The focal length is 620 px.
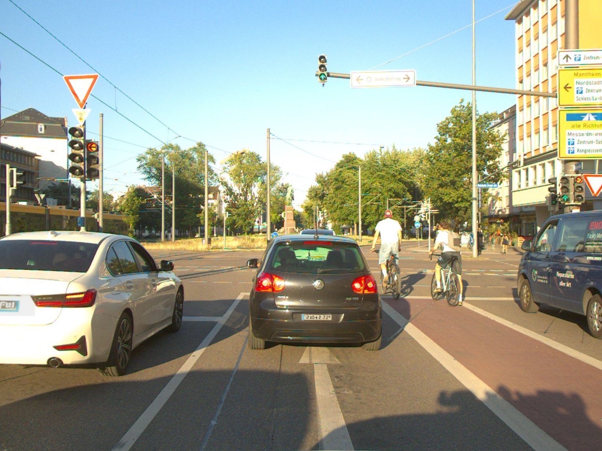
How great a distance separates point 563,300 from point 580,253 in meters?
0.99

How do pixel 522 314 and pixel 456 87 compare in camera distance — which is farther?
pixel 456 87

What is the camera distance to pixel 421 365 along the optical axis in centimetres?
717

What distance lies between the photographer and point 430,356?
7.72 m

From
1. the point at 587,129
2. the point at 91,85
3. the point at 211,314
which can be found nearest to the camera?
the point at 211,314

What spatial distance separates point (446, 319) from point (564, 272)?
2.17 meters

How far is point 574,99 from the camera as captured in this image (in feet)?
62.4

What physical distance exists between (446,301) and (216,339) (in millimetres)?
6753

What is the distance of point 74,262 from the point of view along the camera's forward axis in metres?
6.27

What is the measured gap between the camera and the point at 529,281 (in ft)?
40.4

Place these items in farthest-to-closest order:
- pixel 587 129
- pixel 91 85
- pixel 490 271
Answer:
pixel 490 271, pixel 587 129, pixel 91 85

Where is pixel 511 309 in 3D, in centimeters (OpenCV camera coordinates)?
(435, 165, 1262)

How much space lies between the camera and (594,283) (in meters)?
9.49

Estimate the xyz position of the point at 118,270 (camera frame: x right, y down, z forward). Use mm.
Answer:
(-2169, 509, 7355)

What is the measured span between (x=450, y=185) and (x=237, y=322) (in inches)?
2199

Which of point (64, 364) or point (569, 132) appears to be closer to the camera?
point (64, 364)

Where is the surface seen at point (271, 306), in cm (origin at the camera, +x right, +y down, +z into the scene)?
(-35, 92, 733)

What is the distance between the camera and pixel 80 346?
220 inches

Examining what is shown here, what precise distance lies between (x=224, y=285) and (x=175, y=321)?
7.43 meters

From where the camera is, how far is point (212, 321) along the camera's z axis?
1030 centimetres

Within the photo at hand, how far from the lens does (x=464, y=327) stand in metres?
10.0

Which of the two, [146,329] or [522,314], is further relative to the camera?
[522,314]

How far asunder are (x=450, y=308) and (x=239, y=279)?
7847 mm
